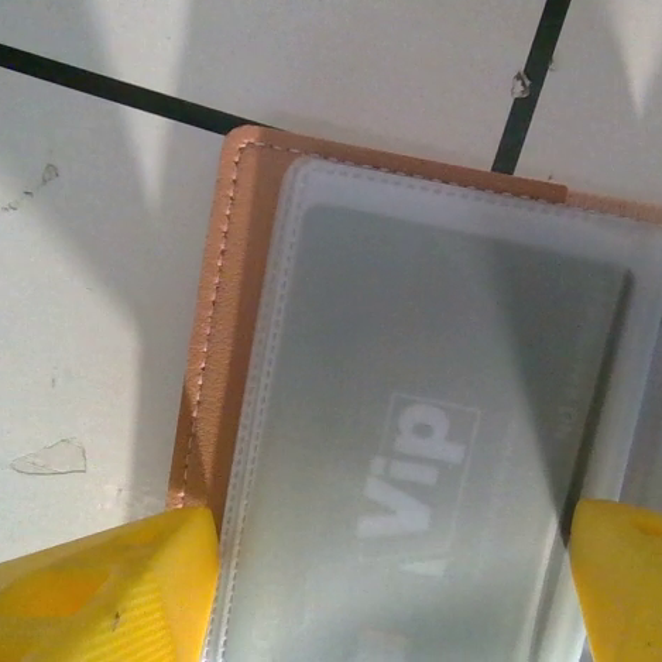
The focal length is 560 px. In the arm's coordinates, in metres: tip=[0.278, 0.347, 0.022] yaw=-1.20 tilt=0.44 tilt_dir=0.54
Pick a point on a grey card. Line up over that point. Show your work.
Grey card: pixel (422, 450)
Spot straight below the gripper: (392, 529)
Error right in the picture ≈ 0.005 m
Error up in the picture ≈ 0.014 m
Picture right, in the arm's axes = (cos(yaw), sin(yaw)) = (cos(-1.20), sin(-1.20)) = (0.362, -0.932)
Picture up, in the arm's axes = (-sin(yaw), cos(yaw)) = (0.932, 0.362)
Move = error right × picture right + error up × picture up = 0.005 × (0.362, -0.932) + 0.014 × (0.932, 0.362) = (0.015, 0.000) m
Target = tip + move = (0.278, 0.347) + (0.015, 0.000) = (0.293, 0.347) m
Length of the move = √(0.015² + 0.000²) = 0.015 m
Lined up before the move (within 0.02 m)? 0.015 < 0.02, so yes
